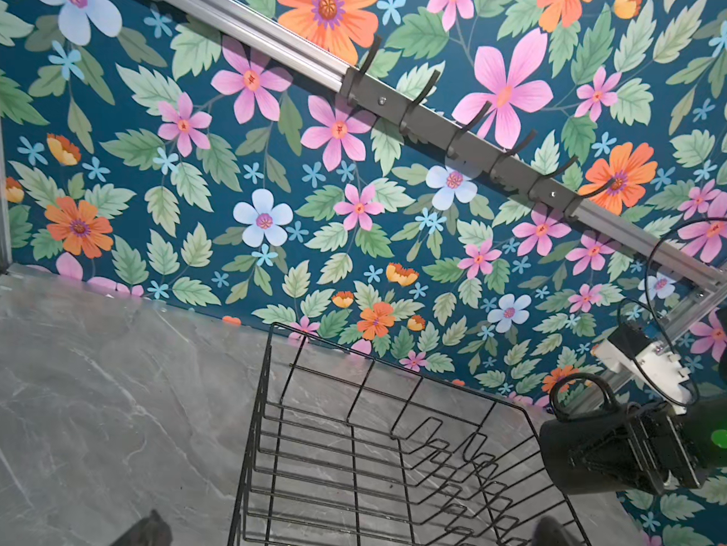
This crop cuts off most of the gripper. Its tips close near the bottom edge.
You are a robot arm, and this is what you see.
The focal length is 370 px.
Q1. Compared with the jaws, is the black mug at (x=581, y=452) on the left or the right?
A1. right

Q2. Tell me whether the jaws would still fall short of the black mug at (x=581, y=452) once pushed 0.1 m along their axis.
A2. yes

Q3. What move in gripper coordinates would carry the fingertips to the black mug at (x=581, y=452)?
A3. right 0.256 m; down 0.207 m; forward 0.240 m

